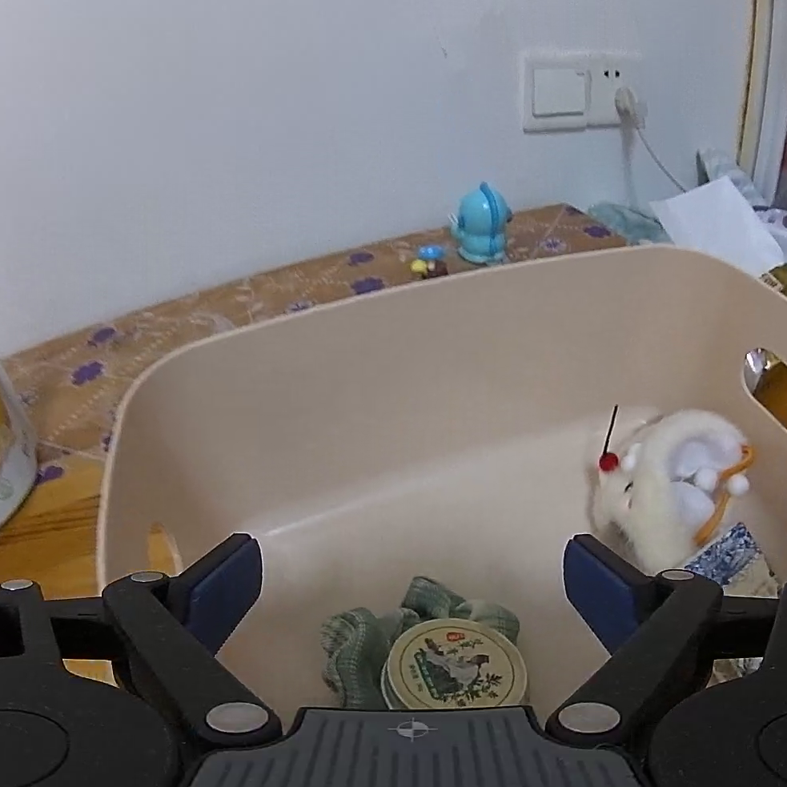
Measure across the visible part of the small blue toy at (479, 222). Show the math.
Actual size ≈ 4.7 cm
Opposite edges: (451, 218), (504, 227)
Size in the image = sqrt((504 - 451)^2 + (227 - 218)^2) = 54 px
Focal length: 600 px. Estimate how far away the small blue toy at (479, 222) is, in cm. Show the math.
Distance from the camera = focal length * actual size / size in the image = 600 * 4.7 / 54 = 52.2 cm
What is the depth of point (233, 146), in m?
0.47
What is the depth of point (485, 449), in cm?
32.3
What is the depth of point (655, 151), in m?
0.67
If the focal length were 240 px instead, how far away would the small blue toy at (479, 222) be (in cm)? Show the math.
Distance from the camera = focal length * actual size / size in the image = 240 * 4.7 / 54 = 20.9 cm
